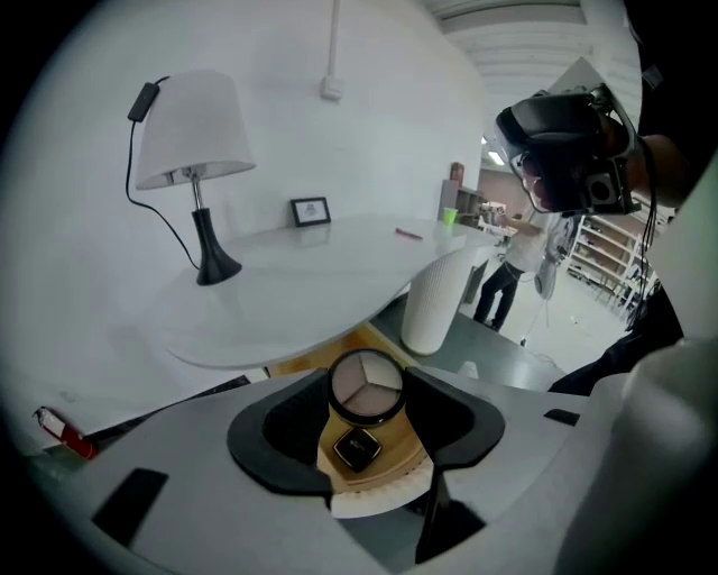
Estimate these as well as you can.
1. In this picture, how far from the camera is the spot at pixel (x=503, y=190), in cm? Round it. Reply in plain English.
384 cm.
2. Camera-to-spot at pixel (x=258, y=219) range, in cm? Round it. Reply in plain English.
Depth: 55 cm.
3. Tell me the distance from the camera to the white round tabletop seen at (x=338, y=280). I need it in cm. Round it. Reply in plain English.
28 cm from the camera.
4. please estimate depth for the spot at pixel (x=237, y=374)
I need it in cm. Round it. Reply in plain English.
Roughly 71 cm from the viewpoint.
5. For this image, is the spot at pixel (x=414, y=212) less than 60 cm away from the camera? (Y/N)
N
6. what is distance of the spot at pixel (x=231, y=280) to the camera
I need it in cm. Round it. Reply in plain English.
That's 27 cm.
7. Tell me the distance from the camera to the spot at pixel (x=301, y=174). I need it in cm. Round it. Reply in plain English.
58 cm, roughly.
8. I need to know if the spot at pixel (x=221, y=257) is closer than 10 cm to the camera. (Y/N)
N
